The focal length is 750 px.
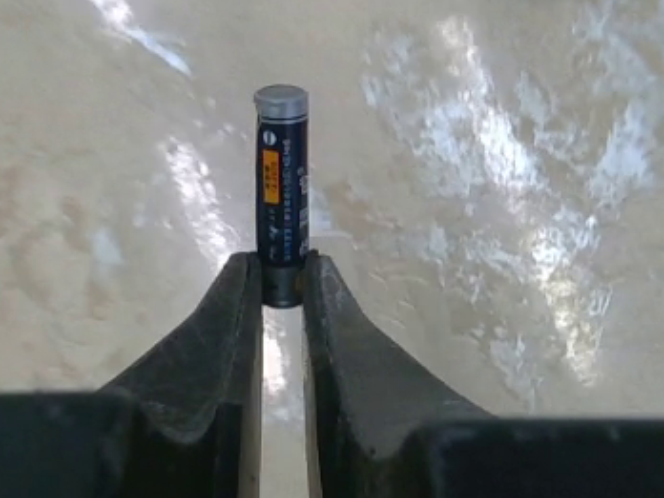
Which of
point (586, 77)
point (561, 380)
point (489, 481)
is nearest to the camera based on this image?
point (489, 481)

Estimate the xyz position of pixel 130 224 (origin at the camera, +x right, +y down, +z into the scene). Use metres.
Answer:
(-0.067, -0.008, 0.247)

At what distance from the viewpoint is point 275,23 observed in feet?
0.758

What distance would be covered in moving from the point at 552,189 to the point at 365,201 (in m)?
0.059

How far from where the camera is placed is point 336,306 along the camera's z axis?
11.3 cm

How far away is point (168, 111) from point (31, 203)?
0.057 m

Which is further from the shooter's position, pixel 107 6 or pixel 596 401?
pixel 596 401

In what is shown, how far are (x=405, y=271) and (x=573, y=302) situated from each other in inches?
2.14

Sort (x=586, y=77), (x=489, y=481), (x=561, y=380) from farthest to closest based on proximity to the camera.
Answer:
(x=561, y=380) → (x=586, y=77) → (x=489, y=481)

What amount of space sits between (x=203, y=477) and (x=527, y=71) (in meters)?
0.208

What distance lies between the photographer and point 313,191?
0.242m

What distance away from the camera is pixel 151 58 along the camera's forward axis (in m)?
0.235

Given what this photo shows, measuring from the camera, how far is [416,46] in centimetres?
23.1

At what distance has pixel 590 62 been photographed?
0.230 metres

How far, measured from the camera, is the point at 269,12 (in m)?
0.230

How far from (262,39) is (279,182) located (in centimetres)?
11.5

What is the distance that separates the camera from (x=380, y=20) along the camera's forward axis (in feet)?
0.753

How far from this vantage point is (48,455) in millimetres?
33

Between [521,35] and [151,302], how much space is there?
147 millimetres

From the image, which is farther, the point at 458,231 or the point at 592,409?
the point at 458,231

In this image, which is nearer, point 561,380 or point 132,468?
point 132,468

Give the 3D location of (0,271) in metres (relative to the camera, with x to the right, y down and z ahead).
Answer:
(-0.113, 0.008, 0.252)

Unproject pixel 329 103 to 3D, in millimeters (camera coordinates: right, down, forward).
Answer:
(-1, -46, 236)
